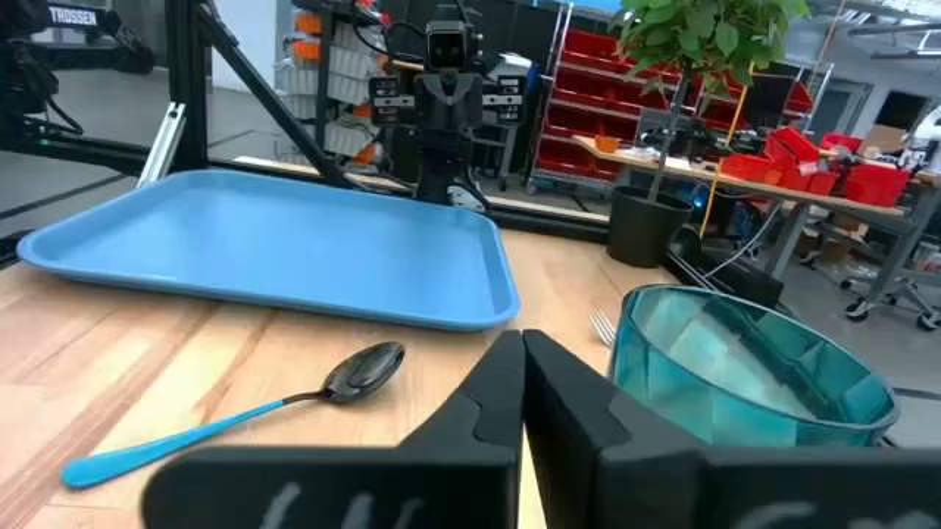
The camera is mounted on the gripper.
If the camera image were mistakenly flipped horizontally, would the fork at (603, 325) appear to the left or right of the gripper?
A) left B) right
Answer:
A)
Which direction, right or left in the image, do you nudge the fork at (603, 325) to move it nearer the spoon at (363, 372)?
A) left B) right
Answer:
A)
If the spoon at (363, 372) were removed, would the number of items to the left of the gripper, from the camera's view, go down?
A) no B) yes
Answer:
B)
